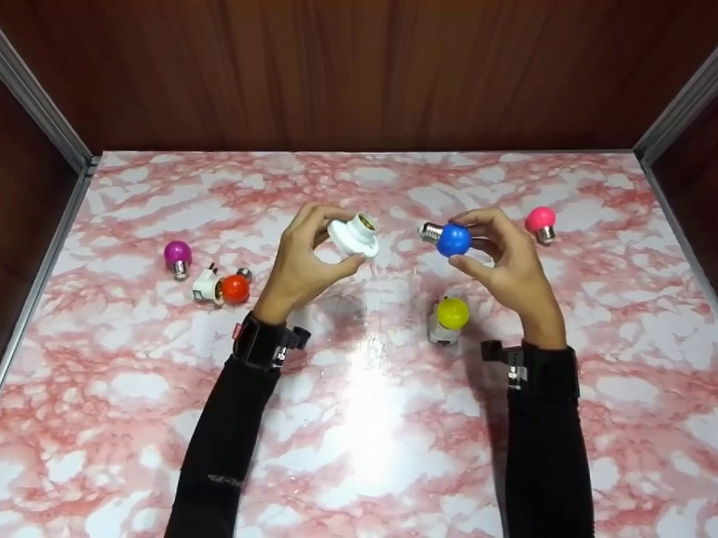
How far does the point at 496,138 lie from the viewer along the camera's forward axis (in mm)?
841

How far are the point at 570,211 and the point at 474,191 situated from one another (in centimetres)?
17.6

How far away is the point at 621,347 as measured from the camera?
0.630 meters

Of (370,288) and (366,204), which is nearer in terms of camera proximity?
(370,288)

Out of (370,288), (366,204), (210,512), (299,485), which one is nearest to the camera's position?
(210,512)

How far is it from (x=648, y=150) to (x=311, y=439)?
880 millimetres

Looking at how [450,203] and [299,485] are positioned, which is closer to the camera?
[299,485]

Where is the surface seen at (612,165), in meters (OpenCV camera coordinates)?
(0.505, -0.207, 0.825)

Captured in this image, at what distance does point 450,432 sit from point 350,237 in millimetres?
305

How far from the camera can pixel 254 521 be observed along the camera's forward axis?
0.489 meters

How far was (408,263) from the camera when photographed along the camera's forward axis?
0.690 m

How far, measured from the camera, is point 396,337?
2.036 feet

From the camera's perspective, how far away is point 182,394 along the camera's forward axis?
1.839 ft

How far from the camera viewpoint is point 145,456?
0.517 metres

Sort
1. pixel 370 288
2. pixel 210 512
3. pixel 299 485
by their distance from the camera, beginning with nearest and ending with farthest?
1. pixel 210 512
2. pixel 299 485
3. pixel 370 288

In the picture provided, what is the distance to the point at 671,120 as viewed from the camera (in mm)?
801

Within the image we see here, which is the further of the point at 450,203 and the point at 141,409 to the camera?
the point at 450,203

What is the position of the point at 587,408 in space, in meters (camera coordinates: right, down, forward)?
(0.324, 0.198, 0.582)

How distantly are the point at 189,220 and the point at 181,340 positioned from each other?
237mm

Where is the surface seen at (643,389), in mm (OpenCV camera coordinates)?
(411, 174, 598)

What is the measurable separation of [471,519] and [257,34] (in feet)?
2.541

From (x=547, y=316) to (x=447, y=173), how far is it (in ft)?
1.390

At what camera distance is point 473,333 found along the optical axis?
2.062 ft
